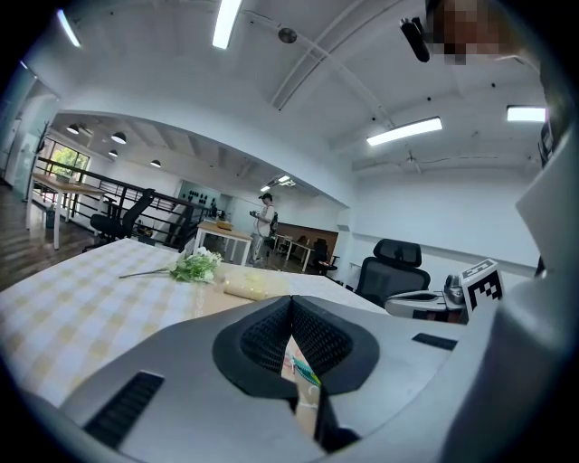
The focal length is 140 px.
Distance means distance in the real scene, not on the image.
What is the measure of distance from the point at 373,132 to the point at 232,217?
202.39 inches

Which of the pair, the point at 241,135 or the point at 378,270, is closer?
the point at 378,270

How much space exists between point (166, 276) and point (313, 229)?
493.2cm

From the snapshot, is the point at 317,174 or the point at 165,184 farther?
the point at 165,184

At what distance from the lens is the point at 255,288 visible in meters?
0.42

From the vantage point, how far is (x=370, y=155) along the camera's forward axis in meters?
2.95

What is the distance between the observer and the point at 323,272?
3844 mm

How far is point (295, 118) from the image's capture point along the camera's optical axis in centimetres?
269.3

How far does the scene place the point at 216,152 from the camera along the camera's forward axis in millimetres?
4139

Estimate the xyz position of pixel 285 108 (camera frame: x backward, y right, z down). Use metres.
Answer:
(-2.448, -0.083, -2.726)

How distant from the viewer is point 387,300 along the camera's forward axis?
190 millimetres

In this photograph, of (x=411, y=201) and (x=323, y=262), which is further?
(x=323, y=262)

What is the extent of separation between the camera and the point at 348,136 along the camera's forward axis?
2.76 meters

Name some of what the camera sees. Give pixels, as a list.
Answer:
- pens [303, 367]

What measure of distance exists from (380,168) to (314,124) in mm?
2072

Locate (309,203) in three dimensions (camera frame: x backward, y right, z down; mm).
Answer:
(-5613, 864, -1096)

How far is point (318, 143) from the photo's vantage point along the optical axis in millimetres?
3117

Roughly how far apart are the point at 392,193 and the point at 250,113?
12.443 ft
